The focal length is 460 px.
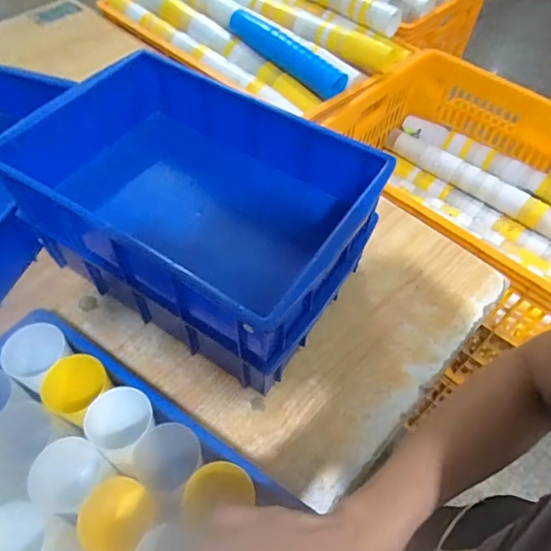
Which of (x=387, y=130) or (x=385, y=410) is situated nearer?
(x=385, y=410)

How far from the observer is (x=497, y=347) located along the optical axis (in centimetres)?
85.1

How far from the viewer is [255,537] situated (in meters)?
0.340

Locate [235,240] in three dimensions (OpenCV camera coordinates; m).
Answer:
(-0.054, -0.047, 0.617)

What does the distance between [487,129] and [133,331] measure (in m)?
0.979

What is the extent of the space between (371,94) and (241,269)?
2.134ft

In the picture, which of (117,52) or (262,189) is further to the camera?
(117,52)

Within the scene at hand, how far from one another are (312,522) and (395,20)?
1171 millimetres

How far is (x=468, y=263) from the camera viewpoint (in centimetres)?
71.6

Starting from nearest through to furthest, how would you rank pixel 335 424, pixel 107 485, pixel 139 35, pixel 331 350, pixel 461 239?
pixel 107 485, pixel 335 424, pixel 331 350, pixel 461 239, pixel 139 35

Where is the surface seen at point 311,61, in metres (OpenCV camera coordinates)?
(0.076, -0.456, 0.966)

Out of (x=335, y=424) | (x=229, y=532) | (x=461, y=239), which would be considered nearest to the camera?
(x=229, y=532)

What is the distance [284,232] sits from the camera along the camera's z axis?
2.063 feet

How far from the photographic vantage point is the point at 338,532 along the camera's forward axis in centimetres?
33.6

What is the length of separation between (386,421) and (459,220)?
654 millimetres

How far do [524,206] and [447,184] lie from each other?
18.0 cm

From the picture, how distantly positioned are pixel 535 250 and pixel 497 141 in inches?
11.48

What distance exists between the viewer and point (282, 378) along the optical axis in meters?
0.601

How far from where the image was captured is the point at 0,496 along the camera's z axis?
1.509ft

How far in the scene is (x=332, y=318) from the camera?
650 millimetres

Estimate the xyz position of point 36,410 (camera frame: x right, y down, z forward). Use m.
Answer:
(-0.253, 0.143, 0.498)

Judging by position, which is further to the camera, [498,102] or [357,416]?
[498,102]

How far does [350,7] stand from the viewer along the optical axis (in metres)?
1.178
